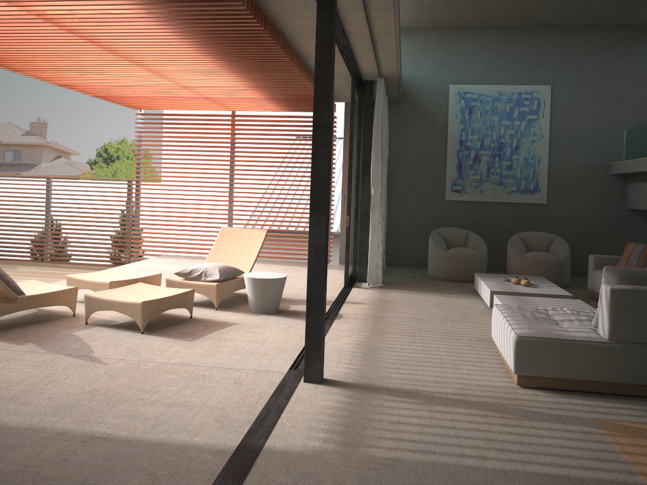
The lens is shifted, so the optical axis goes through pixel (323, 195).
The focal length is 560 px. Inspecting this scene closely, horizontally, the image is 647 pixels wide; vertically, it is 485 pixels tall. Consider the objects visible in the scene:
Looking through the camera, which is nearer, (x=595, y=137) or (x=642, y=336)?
(x=642, y=336)

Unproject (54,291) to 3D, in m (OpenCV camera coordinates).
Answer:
(-2.58, 0.92, 5.34)

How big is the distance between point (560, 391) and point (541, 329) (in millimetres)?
419

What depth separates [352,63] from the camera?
6898 mm

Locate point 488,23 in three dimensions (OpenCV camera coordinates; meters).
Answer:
(2.84, -2.97, 9.59)

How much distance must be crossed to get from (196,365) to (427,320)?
264 cm

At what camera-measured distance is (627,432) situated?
318 centimetres

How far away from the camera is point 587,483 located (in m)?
2.60

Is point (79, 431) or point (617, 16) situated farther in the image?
point (617, 16)

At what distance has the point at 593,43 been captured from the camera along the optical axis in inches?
378

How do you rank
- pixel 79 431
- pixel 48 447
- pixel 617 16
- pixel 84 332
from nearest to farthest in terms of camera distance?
pixel 48 447, pixel 79 431, pixel 84 332, pixel 617 16

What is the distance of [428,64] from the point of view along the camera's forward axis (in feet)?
32.8

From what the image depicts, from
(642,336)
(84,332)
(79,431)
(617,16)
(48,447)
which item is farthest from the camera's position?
(617,16)

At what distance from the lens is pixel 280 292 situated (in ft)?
19.8

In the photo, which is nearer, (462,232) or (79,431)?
(79,431)

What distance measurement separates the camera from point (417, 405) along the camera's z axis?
3.48 m

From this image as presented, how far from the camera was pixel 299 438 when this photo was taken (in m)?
2.96

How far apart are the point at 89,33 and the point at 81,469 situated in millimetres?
4228

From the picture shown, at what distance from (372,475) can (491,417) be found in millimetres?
1070

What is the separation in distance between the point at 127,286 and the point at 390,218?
17.9 feet

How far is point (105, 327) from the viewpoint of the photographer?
17.0 feet

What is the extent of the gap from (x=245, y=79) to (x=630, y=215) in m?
6.88

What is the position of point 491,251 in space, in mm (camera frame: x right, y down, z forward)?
(2969, 977, 9844)
